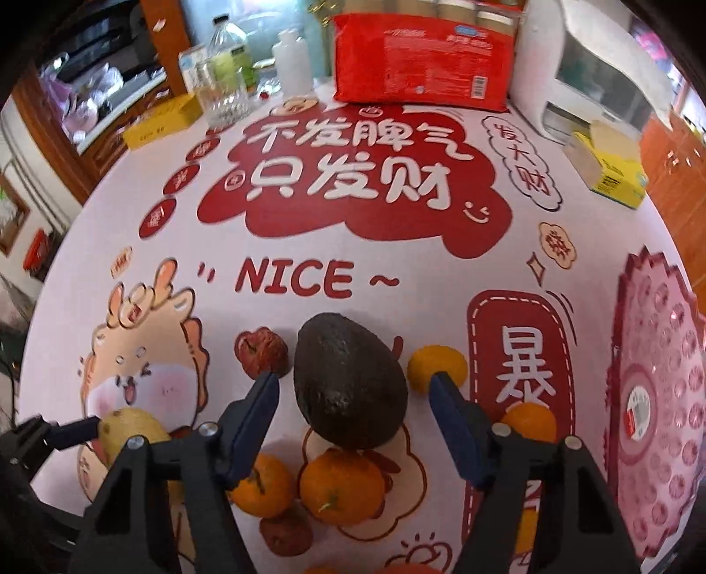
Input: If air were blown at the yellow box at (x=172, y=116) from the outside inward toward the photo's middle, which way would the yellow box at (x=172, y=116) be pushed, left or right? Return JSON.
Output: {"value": "right"}
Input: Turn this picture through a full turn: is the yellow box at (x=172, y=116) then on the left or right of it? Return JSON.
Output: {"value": "left"}
